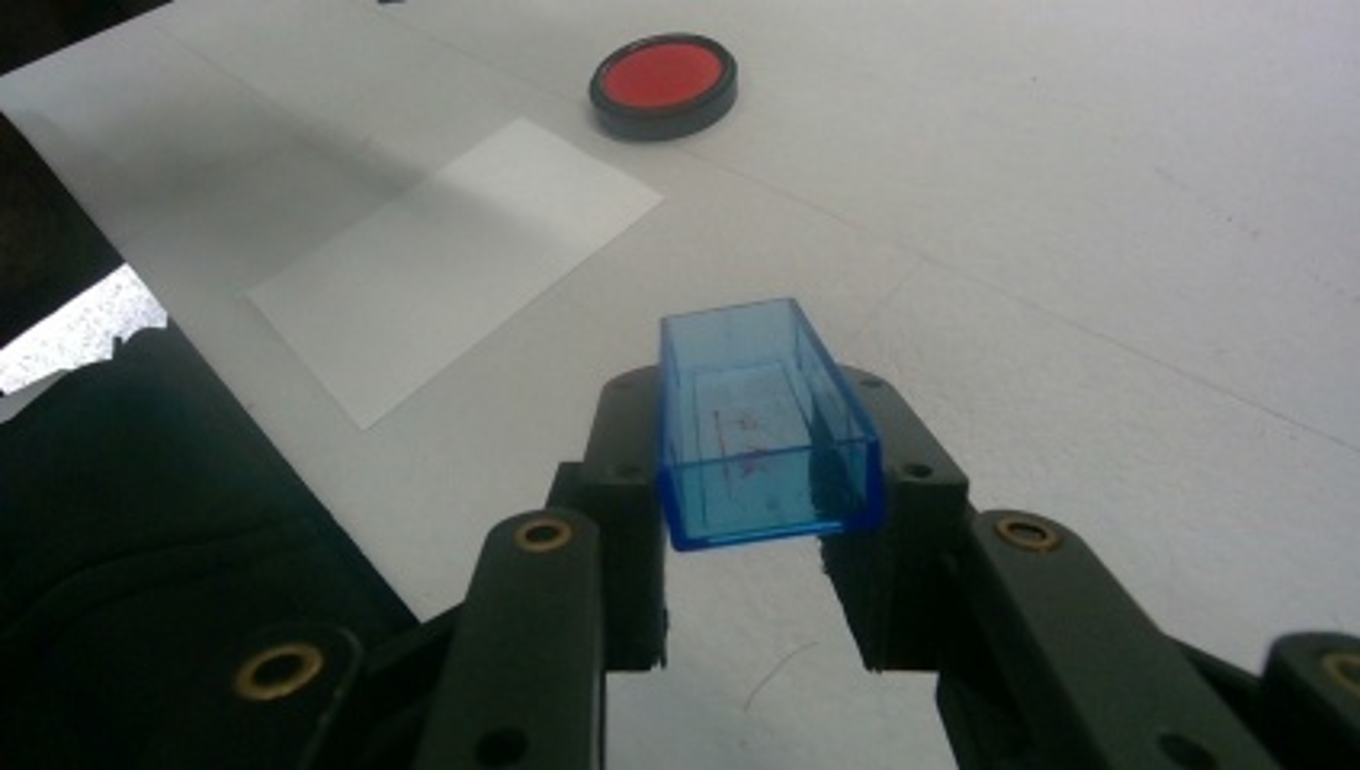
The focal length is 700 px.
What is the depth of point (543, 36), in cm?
38.5
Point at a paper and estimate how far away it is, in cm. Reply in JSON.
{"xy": [392, 296], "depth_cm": 27.8}
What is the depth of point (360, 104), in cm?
37.1
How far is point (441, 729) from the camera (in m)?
0.05
